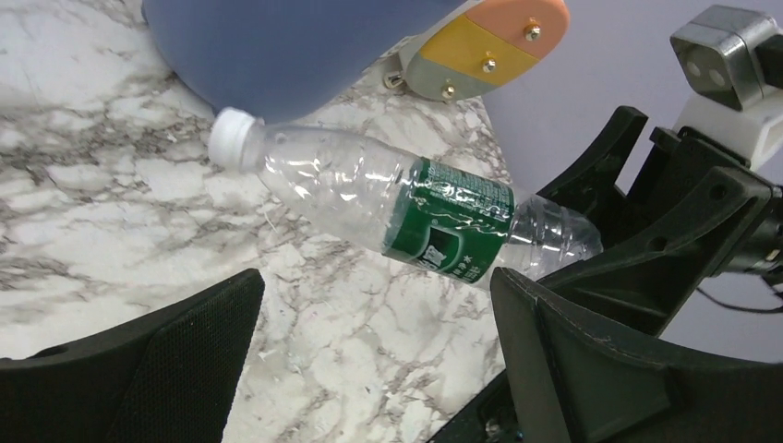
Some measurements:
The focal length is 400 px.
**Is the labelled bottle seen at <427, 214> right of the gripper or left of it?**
right

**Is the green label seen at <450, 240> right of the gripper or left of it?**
right

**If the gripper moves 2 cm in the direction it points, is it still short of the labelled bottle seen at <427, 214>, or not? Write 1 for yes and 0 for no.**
1

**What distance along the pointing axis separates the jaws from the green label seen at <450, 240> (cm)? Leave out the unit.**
4.9

